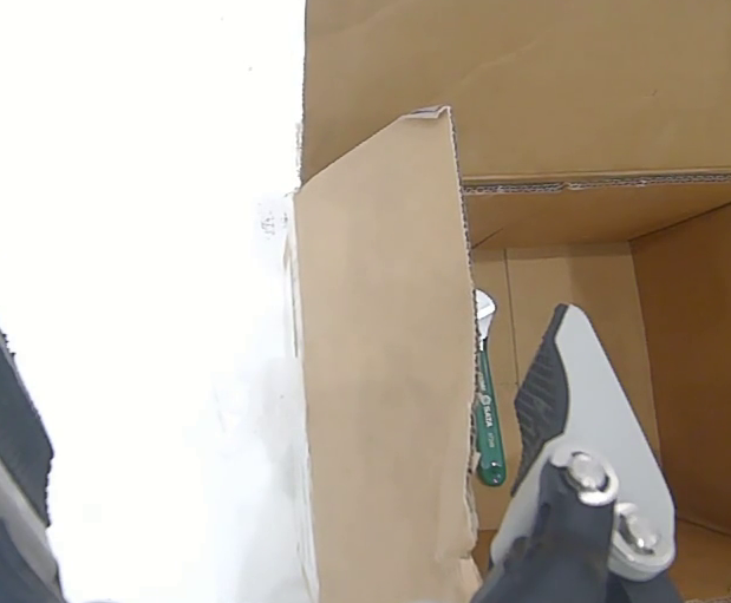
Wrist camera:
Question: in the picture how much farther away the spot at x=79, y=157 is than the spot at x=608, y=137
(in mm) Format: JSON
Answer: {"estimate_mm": 120}

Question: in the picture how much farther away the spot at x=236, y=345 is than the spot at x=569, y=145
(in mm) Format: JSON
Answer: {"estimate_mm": 128}

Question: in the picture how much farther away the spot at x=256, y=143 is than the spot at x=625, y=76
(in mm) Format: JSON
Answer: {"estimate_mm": 183}

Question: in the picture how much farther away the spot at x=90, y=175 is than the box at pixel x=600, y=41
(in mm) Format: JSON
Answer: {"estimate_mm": 166}

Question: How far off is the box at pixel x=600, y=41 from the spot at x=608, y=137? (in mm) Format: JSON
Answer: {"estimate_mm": 60}

